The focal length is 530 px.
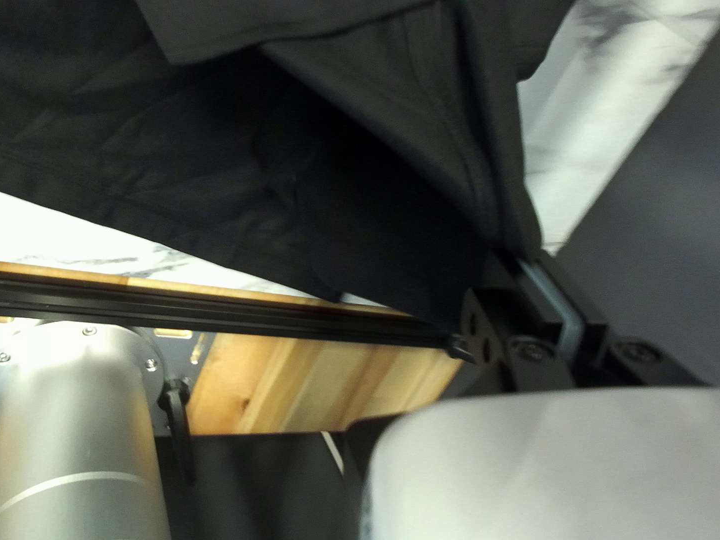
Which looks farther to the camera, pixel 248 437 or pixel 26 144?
pixel 248 437

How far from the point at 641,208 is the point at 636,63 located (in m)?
0.14

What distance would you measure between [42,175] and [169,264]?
0.10 metres

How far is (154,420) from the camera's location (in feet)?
1.32

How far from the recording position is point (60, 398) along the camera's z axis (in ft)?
0.96

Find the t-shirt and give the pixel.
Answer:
(395, 170)

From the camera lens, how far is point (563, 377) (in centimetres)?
10.9

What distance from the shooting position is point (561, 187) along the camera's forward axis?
0.47m

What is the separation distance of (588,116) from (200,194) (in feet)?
1.00

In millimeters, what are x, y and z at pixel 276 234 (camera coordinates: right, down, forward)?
(-57, -24, 349)

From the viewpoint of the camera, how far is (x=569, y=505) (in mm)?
67

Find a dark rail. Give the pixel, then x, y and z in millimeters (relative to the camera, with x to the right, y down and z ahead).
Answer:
[236,312], at (-91, 31, 379)

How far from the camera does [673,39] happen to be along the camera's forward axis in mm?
423

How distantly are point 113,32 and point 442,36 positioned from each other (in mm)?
177

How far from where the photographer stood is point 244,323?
388mm

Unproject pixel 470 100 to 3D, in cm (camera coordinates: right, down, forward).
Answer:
(3.1, -4.9, 15.6)

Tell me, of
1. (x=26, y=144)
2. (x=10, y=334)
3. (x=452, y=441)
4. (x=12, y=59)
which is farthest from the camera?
(x=10, y=334)

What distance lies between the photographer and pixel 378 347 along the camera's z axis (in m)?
0.50

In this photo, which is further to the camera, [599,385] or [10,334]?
[10,334]
